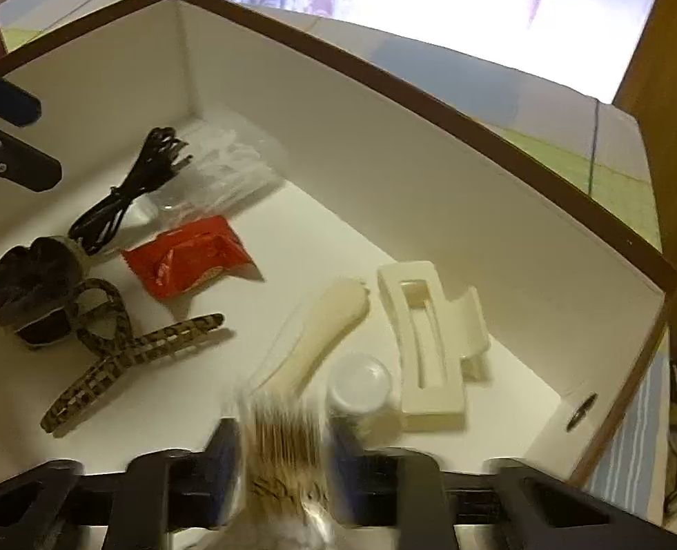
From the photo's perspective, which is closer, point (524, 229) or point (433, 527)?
point (433, 527)

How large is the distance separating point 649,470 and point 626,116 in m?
0.36

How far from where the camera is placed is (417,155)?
9.66 inches

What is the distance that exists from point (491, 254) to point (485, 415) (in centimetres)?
8.3

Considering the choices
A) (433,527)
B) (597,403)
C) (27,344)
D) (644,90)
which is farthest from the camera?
(644,90)

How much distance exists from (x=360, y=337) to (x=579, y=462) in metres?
0.15

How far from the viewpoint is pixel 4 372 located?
24.2 centimetres

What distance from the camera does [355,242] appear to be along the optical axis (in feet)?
1.04

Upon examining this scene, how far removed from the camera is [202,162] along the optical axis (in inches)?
12.34

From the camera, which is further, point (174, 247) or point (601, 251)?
point (174, 247)

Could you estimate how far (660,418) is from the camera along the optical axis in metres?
0.27

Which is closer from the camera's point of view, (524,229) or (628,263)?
(628,263)

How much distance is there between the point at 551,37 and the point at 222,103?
1052 millimetres

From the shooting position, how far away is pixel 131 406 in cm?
24.3

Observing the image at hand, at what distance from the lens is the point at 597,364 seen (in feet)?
0.73

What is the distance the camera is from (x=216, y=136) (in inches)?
13.19

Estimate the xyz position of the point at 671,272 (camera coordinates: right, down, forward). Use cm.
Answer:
(13.6, -0.3, 17.9)

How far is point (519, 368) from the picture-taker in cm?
27.3

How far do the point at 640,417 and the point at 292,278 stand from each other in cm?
22.9

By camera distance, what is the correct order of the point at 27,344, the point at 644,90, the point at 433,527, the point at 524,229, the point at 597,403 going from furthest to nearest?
the point at 644,90 > the point at 27,344 > the point at 524,229 > the point at 597,403 > the point at 433,527

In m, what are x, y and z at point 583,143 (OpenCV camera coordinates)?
(0.220, -0.119, 0.414)

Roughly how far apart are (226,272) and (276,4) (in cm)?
129.9

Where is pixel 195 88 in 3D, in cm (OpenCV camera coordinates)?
(-10.4, -14.1, 35.8)
